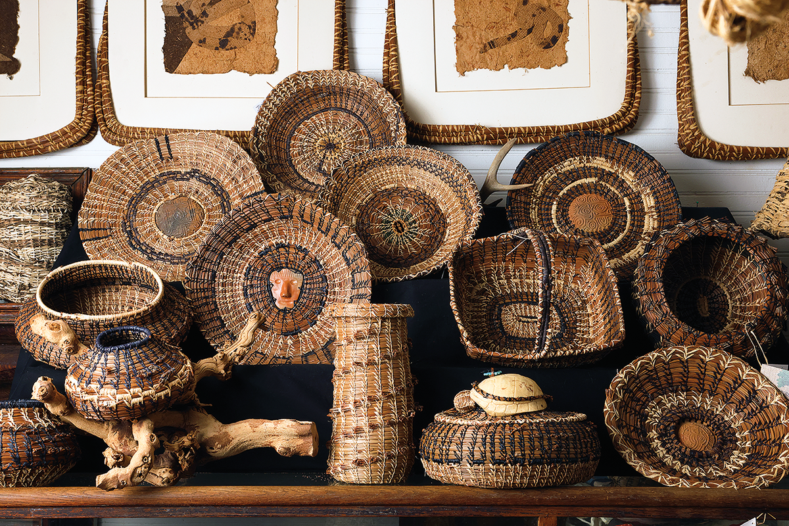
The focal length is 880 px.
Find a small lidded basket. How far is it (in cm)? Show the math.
Pixel: (509, 439)
Edge pixels: (422, 434), (599, 442)
Size in the image = √((599 − 422)² + (442 − 434)²) = 177 px
Real size ≈ 25.4 cm
Distance from the camera = focal length × real size / size in the image = 880 × 25.4 / 177 = 126.3 cm
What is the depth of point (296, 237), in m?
1.607
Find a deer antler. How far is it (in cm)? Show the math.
Pixel: (494, 173)
Edge pixels: (484, 202), (513, 137)
Size in the image = √((513 − 484)² + (202 − 137)²) = 71 px
Real size ≈ 14.1 cm
Distance from the camera = focal length × real size / size in the image = 880 × 14.1 / 71 = 174.8 cm
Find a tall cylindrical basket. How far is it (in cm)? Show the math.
Pixel: (371, 395)
Edge pixels: (371, 305), (371, 483)
Size in the image = 483 − 305 = 178 px
Real size ≈ 27.4 cm
Distance from the camera = focal length × real size / size in the image = 880 × 27.4 / 178 = 135.5 cm
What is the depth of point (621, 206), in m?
1.744
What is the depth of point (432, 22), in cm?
190.4
